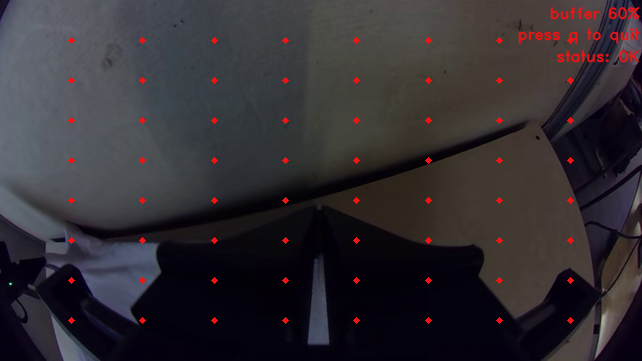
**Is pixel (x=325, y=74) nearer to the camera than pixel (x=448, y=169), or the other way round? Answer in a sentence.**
Pixel (x=325, y=74) is nearer.

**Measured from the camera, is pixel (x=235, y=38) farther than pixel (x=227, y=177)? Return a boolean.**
False

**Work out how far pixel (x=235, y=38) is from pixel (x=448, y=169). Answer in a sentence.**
It comes to 21.0 cm.

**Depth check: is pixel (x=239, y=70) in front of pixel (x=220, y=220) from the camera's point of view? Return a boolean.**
True

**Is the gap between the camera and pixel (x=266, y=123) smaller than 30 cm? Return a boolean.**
True

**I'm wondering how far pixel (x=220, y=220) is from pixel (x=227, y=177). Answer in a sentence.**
The distance is about 6.6 cm.

